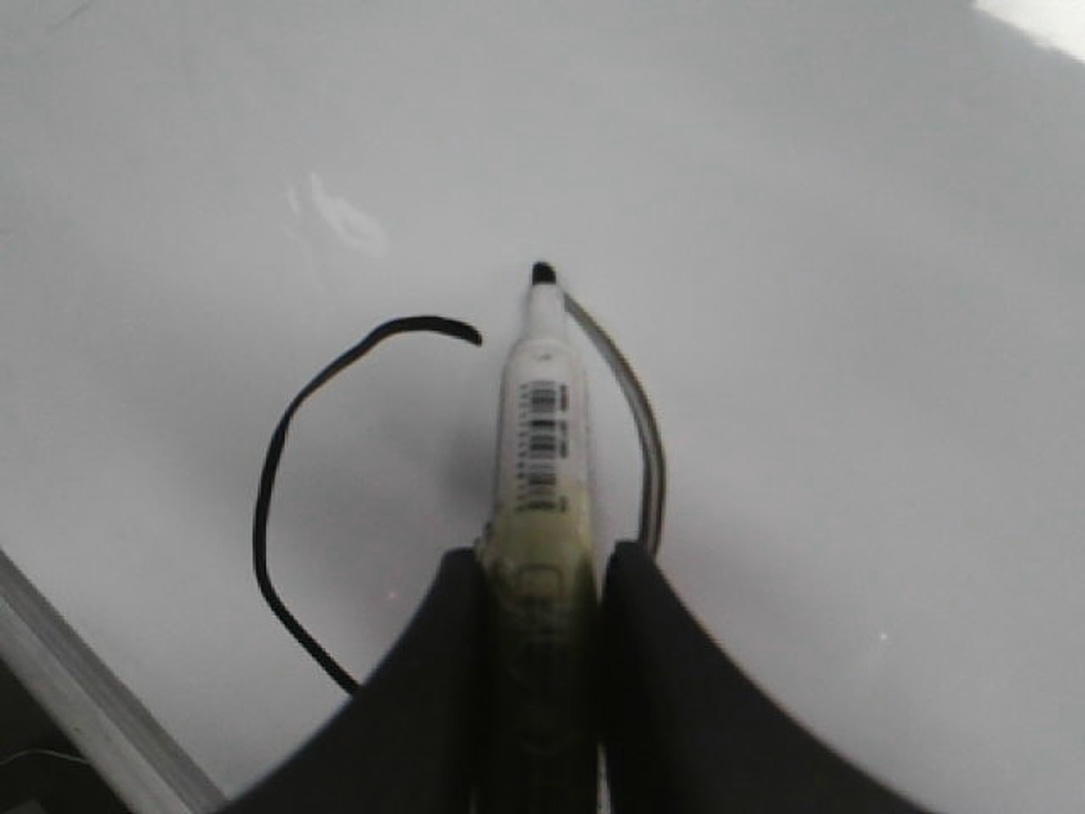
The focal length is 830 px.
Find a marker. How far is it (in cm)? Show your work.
Pixel: (536, 555)
Edges: (482, 538), (590, 538)
Apparent size = 590 - 482 = 108 px
Actual size ≈ 1.5 cm
Depth = focal length × actual size / apparent size = 830 × 1.5 / 108 = 11.5 cm
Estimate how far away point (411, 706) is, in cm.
7.7
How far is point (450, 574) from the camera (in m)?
0.11
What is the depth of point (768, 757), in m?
0.07
